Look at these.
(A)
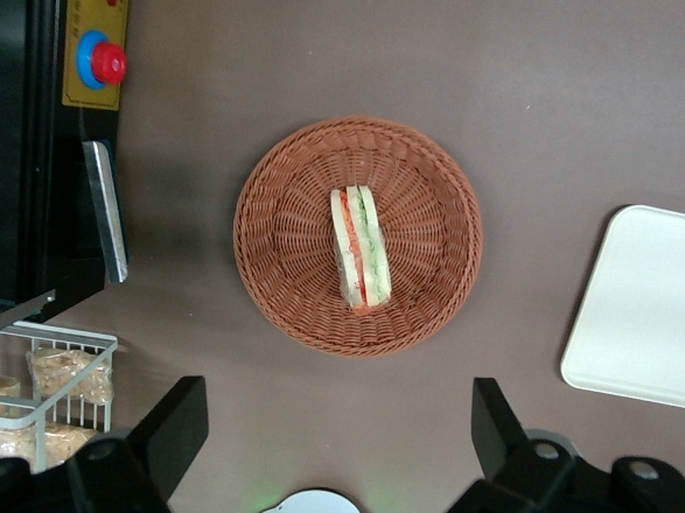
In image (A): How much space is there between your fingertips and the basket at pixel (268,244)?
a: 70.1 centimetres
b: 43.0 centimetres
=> b
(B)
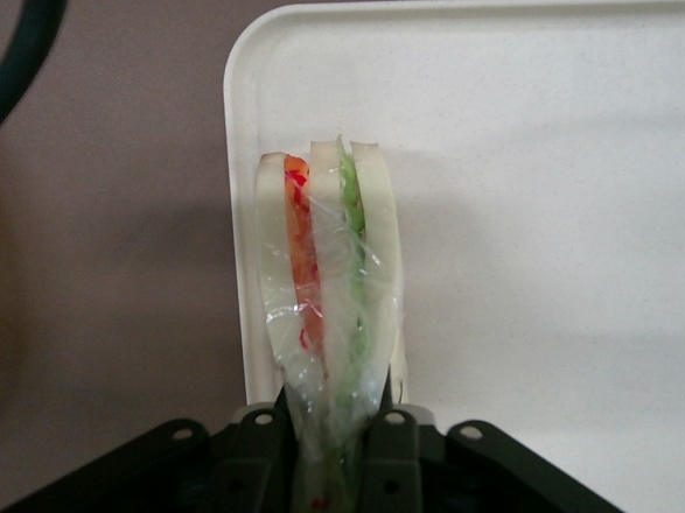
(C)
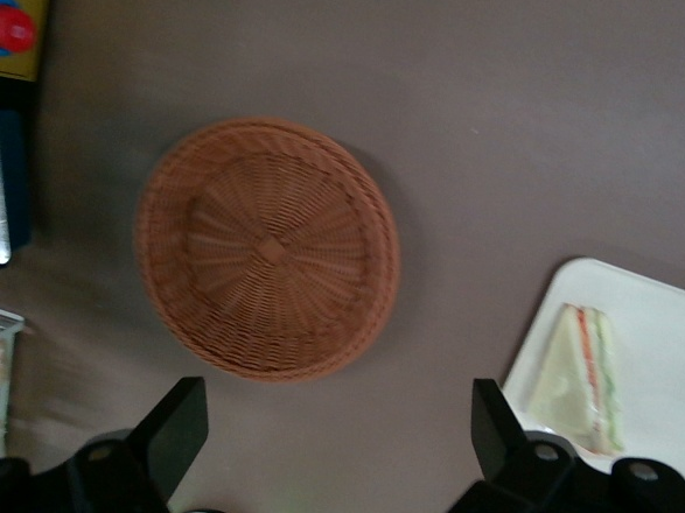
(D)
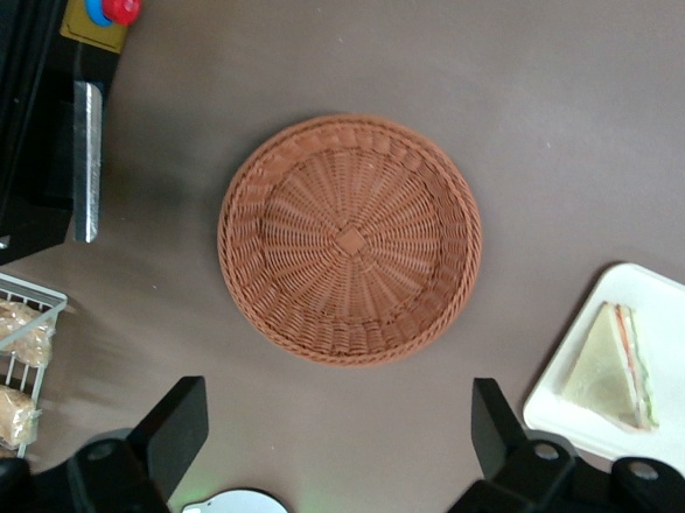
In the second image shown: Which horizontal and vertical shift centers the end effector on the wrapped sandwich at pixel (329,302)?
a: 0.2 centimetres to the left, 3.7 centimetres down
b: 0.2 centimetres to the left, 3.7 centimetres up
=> b
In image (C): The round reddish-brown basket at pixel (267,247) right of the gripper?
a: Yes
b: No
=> b
